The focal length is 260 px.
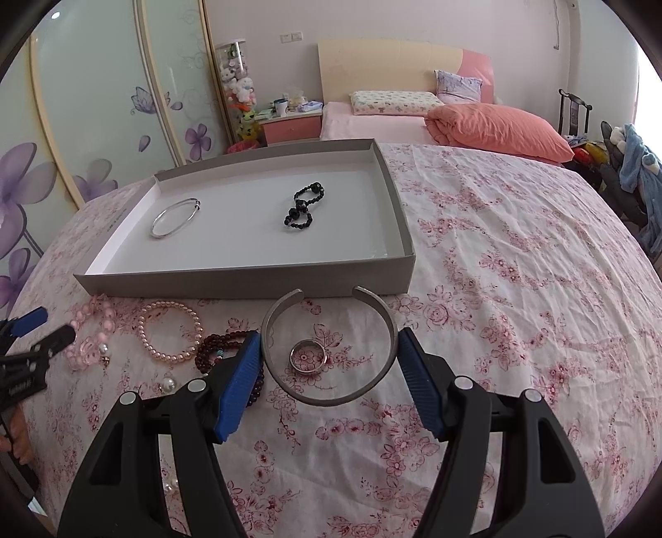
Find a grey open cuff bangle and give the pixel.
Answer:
(326,399)

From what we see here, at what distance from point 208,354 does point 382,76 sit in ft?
7.178

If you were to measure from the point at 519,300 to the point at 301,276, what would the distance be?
0.157 meters

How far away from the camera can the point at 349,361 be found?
138mm

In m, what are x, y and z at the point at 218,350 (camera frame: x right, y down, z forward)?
(-0.071, 0.052, 0.145)

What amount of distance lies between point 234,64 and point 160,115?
2.539 ft

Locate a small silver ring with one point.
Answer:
[298, 364]

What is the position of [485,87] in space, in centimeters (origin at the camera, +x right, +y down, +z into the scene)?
(131.4, -153.9, 145.5)

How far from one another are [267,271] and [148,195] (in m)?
0.296

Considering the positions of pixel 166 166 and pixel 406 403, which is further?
pixel 166 166

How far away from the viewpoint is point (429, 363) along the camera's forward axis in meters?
0.085

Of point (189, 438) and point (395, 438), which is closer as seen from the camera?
point (189, 438)

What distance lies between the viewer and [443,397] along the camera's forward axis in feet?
0.225

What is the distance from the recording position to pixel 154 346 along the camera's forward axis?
151 millimetres

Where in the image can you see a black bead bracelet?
(300,204)

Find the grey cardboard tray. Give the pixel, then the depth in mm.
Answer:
(248, 282), 155 mm

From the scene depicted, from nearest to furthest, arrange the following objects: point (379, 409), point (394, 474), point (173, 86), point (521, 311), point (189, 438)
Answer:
1. point (189, 438)
2. point (394, 474)
3. point (379, 409)
4. point (521, 311)
5. point (173, 86)

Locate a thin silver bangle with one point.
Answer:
(159, 236)

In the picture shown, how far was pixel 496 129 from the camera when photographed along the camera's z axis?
79.6 centimetres

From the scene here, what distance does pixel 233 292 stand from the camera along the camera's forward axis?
16.5 cm

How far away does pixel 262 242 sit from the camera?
214mm

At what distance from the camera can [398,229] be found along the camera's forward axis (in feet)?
0.597
